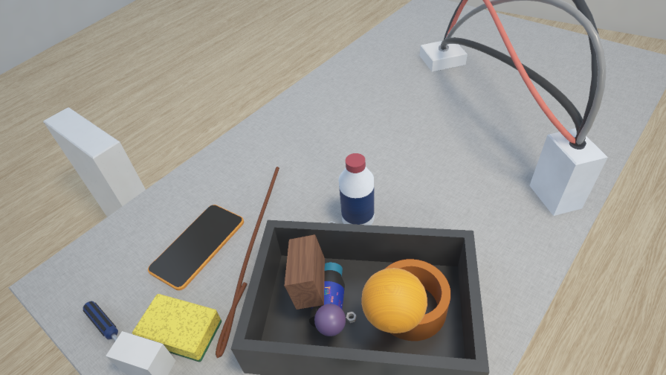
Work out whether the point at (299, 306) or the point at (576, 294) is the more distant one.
point at (576, 294)
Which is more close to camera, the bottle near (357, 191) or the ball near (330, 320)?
ball
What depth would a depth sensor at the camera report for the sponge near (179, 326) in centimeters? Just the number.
61.5
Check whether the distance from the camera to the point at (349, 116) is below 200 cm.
Yes
